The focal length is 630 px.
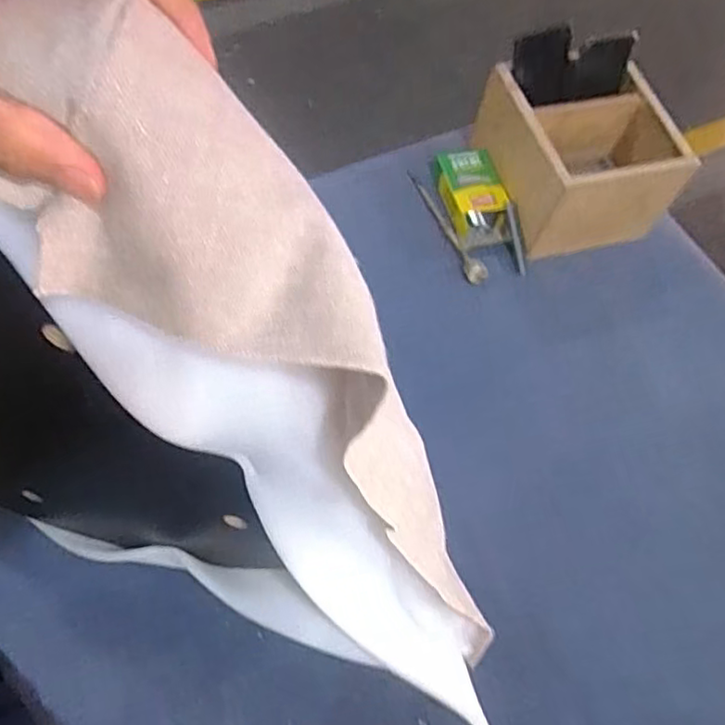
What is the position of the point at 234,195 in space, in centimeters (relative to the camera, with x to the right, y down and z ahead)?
(-4.7, -6.0, 23.1)

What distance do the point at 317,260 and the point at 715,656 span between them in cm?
63.2

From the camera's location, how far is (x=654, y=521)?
0.708m

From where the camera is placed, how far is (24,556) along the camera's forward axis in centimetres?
60.2

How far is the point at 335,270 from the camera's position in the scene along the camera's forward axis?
25.3cm

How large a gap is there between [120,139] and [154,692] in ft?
1.843

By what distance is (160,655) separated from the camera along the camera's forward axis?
1.975 feet

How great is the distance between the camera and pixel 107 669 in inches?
23.08

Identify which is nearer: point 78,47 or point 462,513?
point 78,47

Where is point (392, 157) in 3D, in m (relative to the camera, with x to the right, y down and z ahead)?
(0.041, -0.292, 0.940)

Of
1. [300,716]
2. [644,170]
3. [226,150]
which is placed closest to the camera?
[226,150]

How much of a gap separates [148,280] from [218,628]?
498mm

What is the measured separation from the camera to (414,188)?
90.4 centimetres

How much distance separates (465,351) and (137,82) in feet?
2.015

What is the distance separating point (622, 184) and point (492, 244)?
0.168 metres

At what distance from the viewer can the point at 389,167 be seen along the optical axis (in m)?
0.926

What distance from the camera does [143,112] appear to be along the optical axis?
204 mm

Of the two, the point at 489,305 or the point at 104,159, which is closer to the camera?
the point at 104,159

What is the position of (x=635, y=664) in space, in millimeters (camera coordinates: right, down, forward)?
(274, 304, 633)

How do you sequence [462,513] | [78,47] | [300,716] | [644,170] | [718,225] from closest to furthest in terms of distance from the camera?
[78,47], [300,716], [462,513], [644,170], [718,225]

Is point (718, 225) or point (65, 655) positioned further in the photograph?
point (718, 225)

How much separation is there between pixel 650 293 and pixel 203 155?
2.451ft

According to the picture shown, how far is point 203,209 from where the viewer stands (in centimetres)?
22.4
